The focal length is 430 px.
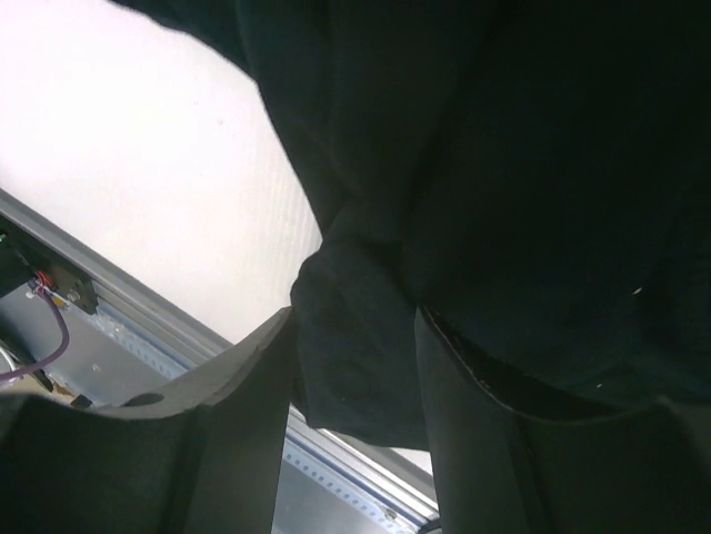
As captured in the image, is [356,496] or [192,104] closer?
[192,104]

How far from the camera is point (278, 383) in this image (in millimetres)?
116

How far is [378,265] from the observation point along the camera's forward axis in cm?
15.8

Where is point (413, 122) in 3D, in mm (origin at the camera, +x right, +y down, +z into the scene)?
(16, -43, 123)

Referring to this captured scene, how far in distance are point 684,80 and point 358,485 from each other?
422 mm

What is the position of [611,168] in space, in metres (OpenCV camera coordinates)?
(0.069, -0.028, 0.116)

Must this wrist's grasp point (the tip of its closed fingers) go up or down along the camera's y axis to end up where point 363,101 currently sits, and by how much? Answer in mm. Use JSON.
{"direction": "up", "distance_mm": 66}

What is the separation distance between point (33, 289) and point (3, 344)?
14.55 inches

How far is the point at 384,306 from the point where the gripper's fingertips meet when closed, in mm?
22

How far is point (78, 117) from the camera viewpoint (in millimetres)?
278

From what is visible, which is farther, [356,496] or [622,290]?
[356,496]

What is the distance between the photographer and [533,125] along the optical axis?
11.6 centimetres

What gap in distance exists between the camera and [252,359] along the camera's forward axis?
9.9 centimetres

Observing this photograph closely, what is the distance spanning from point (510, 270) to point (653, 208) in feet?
0.141

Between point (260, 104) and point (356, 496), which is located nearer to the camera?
point (260, 104)

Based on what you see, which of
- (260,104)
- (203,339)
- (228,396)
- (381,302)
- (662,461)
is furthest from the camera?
(203,339)

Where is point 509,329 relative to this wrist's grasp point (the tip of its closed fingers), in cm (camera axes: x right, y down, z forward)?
(5.6, 0.3, 0.5)

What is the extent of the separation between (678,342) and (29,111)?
1.296ft

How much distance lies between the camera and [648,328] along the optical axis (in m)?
0.138

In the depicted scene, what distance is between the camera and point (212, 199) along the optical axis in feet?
0.869

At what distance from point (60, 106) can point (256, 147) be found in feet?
0.526

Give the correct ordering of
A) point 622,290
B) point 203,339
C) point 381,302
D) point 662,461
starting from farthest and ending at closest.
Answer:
point 203,339
point 381,302
point 622,290
point 662,461

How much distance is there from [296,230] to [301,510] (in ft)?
1.533

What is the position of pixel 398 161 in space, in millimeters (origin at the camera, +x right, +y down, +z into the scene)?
(13, -34, 132)

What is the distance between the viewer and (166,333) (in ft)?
1.408

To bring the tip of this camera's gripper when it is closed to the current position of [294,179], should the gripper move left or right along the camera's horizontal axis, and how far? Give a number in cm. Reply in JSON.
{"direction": "left", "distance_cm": 3.0}

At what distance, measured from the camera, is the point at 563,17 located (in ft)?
0.338
